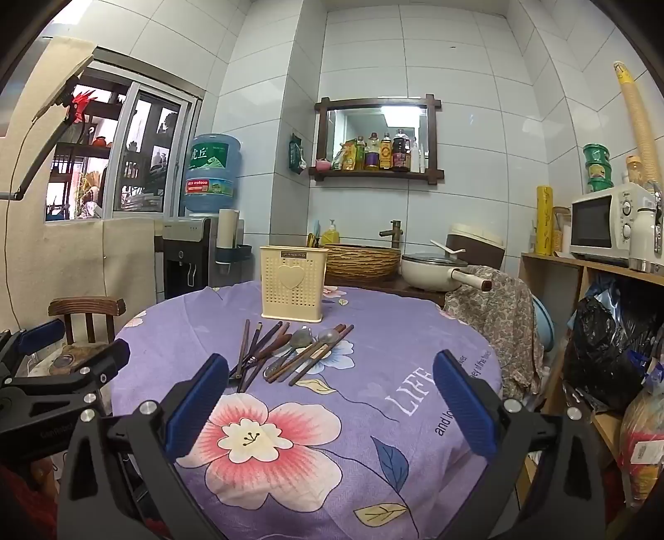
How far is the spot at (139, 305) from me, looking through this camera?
The camera is 0.969 m from the spot at (139, 305).
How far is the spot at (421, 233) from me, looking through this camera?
The camera is 1.317 m from the spot at (421, 233).
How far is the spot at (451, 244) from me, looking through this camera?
The camera is 1.093 m from the spot at (451, 244).
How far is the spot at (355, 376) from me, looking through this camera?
The camera is 0.323 m from the spot at (355, 376).
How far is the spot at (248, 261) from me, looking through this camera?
The camera is 1.227 m from the spot at (248, 261).
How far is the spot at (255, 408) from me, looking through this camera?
The camera is 0.241 m from the spot at (255, 408).
